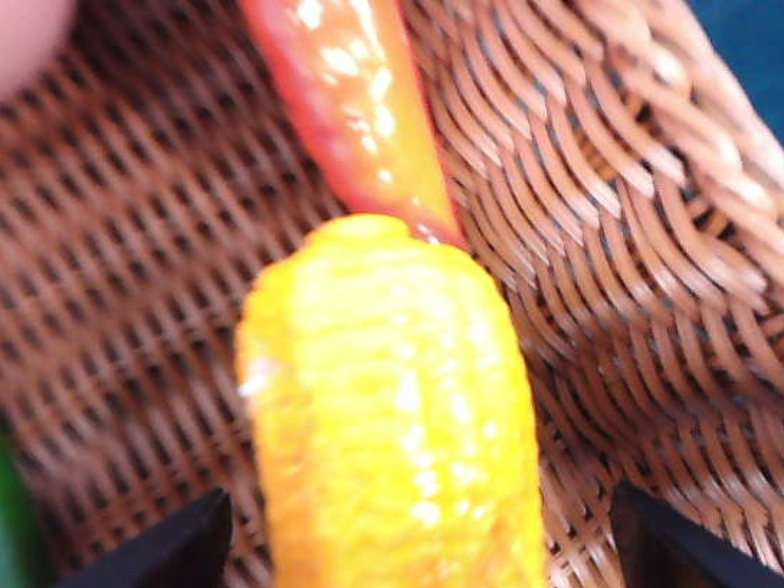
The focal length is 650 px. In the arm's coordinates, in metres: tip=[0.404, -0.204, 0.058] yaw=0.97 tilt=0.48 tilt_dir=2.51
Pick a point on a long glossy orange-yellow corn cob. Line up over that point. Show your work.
Long glossy orange-yellow corn cob: at (390, 476)
Where the gripper would land: (428, 502)
Offset right in the picture ≈ -0.006 m
Offset up in the picture ≈ 0.007 m
Picture right, in the arm's axes = (cos(yaw), sin(yaw)) = (cos(0.97), sin(0.97)) = (0.565, 0.825)
Picture up, in the arm's axes = (-sin(yaw), cos(yaw)) = (-0.825, 0.565)
Move = offset right × picture right + offset up × picture up = -0.006 × (0.565, 0.825) + 0.007 × (-0.825, 0.565) = (-0.009, -0.001) m
New position = tip + move = (0.404, -0.204) + (-0.009, -0.001) = (0.395, -0.205) m
Length of the move = √((-0.009)² + (-0.001)²) = 0.009 m
Lined up before moving (within 0.02 m)? 0.009 < 0.02, so yes
